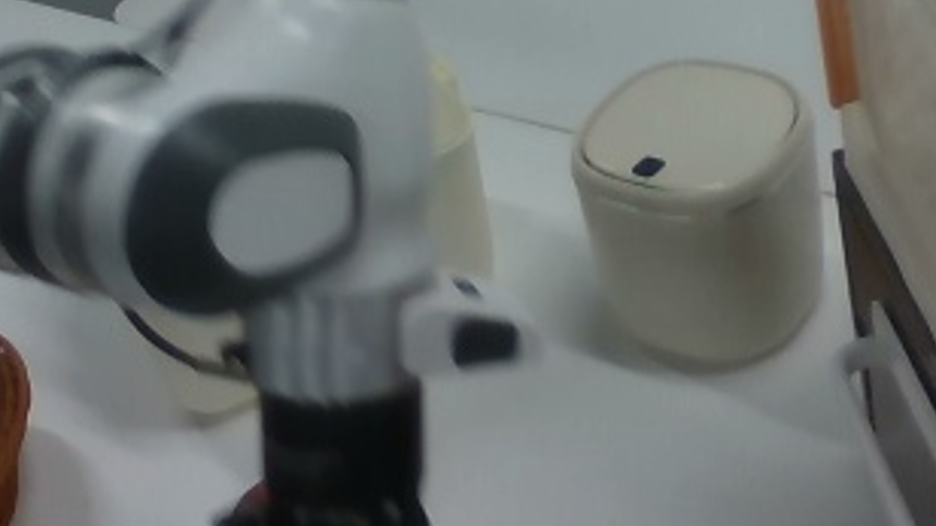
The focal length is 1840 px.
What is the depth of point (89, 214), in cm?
69.5
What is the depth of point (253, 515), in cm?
85.8
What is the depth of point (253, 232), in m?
0.70
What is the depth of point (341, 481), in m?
0.79
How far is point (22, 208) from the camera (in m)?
0.72
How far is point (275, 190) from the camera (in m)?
0.71
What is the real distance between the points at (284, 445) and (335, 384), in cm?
4.3
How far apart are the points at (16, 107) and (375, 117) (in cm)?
14.5
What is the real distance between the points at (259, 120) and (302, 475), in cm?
18.0
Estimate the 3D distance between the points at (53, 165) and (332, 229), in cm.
11.2
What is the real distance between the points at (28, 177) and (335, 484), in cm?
19.3
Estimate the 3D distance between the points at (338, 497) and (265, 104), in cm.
18.8
